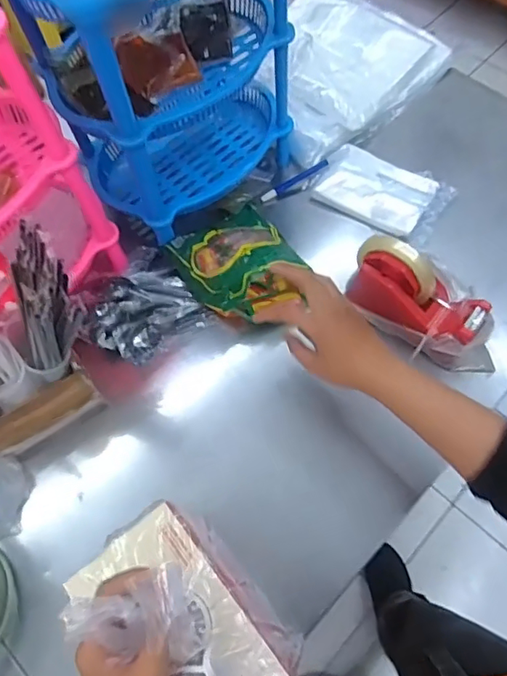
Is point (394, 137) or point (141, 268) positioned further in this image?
point (394, 137)

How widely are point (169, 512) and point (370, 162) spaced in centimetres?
56.5

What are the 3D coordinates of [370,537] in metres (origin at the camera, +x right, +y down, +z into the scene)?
(0.128, 0.218, 0.557)

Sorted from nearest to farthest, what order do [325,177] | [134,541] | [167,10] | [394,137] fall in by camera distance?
[134,541]
[167,10]
[325,177]
[394,137]

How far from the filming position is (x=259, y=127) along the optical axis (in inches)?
30.46

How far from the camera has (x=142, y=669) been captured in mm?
356

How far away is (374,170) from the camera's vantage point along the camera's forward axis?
29.65 inches

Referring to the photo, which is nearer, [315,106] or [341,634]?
[315,106]

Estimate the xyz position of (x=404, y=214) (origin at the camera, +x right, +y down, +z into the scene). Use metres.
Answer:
(0.210, -0.171, 0.714)

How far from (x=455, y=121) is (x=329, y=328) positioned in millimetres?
607

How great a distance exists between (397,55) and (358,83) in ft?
0.29

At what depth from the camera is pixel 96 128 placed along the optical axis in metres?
0.58

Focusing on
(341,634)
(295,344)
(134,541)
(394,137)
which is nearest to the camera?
(134,541)

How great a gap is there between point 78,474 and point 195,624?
305 millimetres

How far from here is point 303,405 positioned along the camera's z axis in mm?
663

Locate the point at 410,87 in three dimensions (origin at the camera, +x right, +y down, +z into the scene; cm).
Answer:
(24.4, -38.8, 80.3)

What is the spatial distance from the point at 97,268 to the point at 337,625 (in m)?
0.99

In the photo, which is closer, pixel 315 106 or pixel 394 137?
pixel 315 106

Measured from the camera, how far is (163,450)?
68.9cm

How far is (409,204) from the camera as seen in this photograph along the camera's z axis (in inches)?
28.25

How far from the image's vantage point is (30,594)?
57.6 centimetres

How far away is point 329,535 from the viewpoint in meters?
0.58

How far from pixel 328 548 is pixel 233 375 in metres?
0.25
